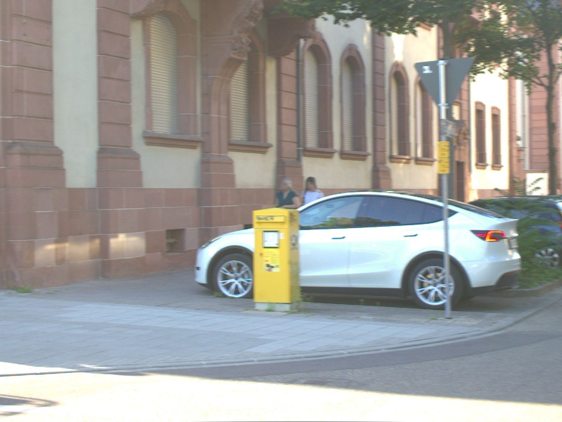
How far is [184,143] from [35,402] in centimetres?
1341

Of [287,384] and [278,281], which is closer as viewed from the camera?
[287,384]

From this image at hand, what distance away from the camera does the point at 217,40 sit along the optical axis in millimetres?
23239

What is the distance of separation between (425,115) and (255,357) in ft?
87.5

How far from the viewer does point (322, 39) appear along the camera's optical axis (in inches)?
1140

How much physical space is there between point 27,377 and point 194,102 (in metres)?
13.0

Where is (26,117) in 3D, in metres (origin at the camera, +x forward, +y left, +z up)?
(17.35, 3.66, 1.34)

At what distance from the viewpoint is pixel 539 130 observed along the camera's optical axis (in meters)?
61.7

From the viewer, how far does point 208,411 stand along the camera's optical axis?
8.46 m

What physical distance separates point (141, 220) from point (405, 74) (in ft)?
57.7

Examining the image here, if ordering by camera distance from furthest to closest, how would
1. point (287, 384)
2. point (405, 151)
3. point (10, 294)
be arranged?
1. point (405, 151)
2. point (10, 294)
3. point (287, 384)

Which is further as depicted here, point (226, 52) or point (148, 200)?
point (226, 52)

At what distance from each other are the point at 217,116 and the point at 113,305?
8.39 meters

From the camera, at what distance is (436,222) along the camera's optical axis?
16338mm

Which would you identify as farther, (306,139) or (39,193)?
(306,139)

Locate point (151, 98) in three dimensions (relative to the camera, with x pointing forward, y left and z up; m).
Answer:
(21.03, 2.26, 1.94)

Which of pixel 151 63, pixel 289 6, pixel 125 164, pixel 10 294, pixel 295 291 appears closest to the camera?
pixel 295 291

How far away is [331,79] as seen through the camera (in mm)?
29980

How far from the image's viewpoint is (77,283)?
18.1 m

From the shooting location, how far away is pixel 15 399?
361 inches

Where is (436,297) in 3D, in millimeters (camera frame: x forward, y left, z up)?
(16179, -2090, -1158)

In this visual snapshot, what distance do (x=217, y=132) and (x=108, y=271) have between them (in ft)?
15.5

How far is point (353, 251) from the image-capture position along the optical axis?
1664 centimetres
